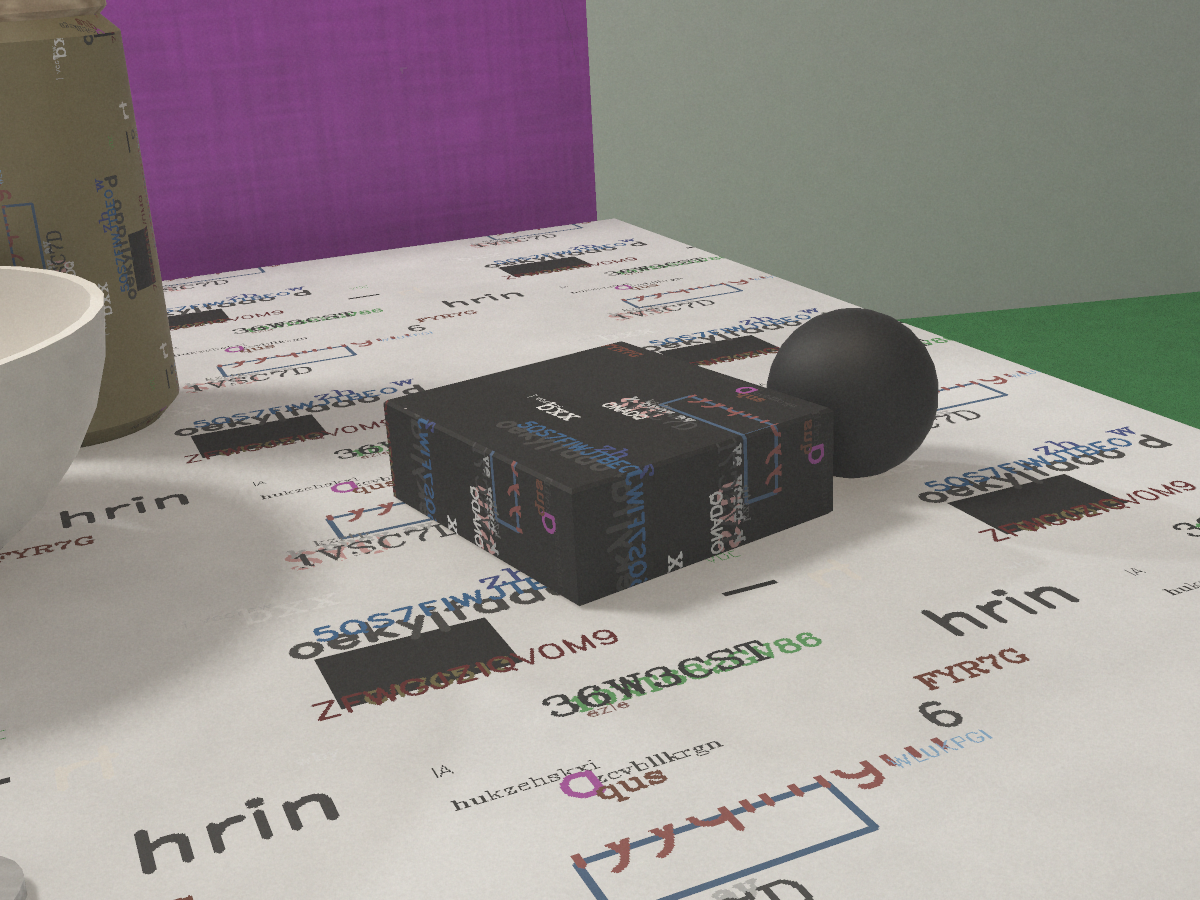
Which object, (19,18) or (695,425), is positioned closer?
(695,425)

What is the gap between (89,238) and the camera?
0.386 meters

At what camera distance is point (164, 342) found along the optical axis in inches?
16.47

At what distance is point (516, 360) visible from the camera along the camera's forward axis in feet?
1.533

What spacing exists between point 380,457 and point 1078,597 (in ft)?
0.625

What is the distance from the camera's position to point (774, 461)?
0.315 metres

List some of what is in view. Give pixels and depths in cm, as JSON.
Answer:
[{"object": "ball", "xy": [862, 386], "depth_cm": 32.7}]

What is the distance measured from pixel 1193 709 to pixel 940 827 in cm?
6.0

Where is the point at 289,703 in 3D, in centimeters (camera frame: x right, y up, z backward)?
(-5.9, -4.8, -26.1)

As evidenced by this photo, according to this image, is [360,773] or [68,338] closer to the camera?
[360,773]

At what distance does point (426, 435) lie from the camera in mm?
331

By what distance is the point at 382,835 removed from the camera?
0.724ft

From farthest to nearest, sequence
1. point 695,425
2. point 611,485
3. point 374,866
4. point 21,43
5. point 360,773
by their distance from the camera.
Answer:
1. point 21,43
2. point 695,425
3. point 611,485
4. point 360,773
5. point 374,866

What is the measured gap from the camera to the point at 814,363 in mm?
332

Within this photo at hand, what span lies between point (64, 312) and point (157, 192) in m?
0.316

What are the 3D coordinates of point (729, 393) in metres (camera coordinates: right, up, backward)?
(0.032, 0.014, -0.337)

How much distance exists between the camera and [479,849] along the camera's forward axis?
216mm

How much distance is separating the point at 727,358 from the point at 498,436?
0.158 meters
